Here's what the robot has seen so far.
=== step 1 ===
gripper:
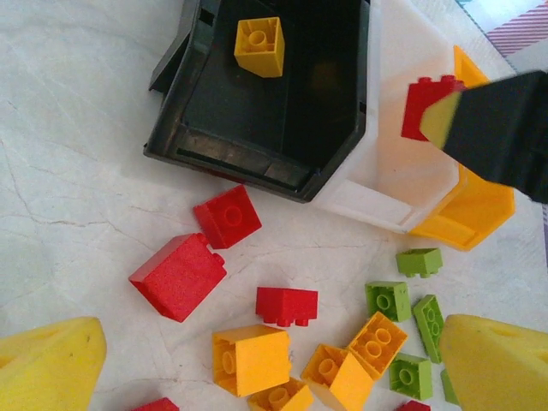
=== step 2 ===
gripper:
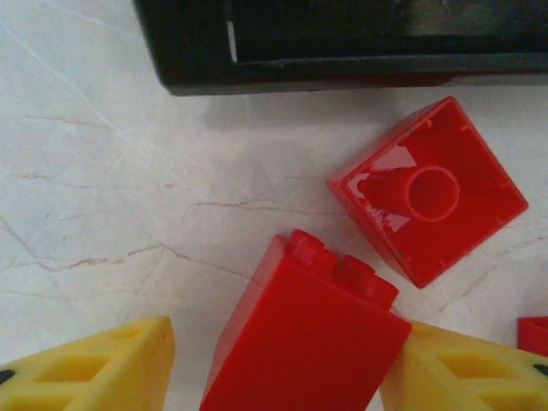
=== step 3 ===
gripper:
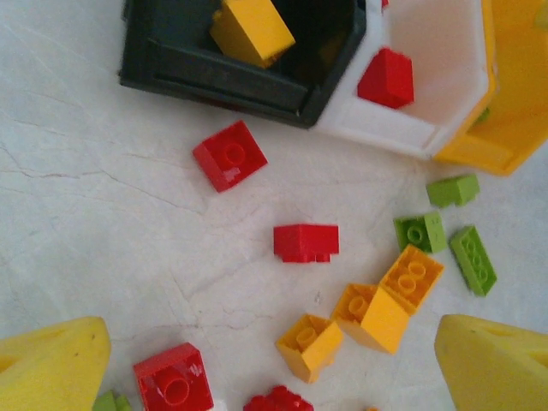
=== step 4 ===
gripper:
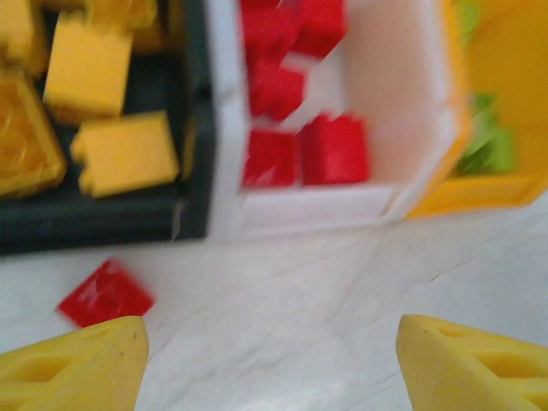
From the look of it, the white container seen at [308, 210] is 180 millimetres from the camera.
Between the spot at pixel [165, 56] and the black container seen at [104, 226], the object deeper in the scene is the spot at pixel [165, 56].
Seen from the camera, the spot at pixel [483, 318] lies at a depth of 265 millimetres.
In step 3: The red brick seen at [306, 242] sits 207 millimetres from the camera.
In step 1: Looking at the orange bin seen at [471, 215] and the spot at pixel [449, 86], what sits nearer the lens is the spot at pixel [449, 86].
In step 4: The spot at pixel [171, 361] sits 187 millimetres from the camera.
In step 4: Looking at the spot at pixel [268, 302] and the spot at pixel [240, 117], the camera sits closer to the spot at pixel [240, 117].
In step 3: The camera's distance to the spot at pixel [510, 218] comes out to 388 millimetres.
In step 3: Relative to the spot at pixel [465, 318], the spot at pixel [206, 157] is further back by 110 millimetres.
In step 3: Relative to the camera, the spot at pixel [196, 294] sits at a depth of 201 millimetres.
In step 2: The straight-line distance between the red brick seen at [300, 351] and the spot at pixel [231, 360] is 14 millimetres.
